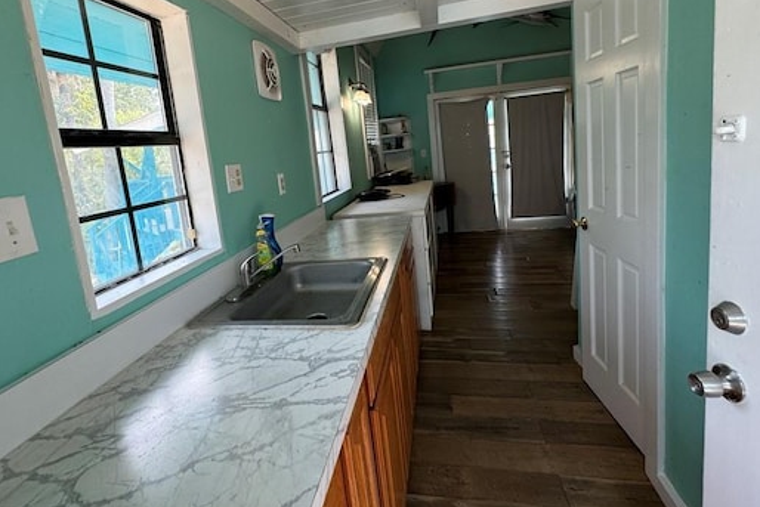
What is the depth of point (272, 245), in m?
1.663
